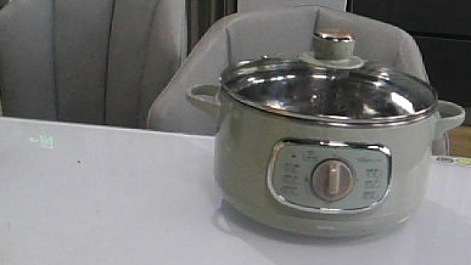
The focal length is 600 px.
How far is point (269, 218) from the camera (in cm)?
61.0
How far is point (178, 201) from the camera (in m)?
0.690
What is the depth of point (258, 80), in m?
0.641
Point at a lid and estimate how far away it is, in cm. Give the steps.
Pixel: (366, 95)
Endpoints: (221, 87), (436, 99)
Apparent size = √((436 - 221)² + (99 - 87)²) = 215 px
True size ≈ 22.9 cm
Distance from the camera = focal length × true size / apparent size = 600 × 22.9 / 215 = 63.9 cm
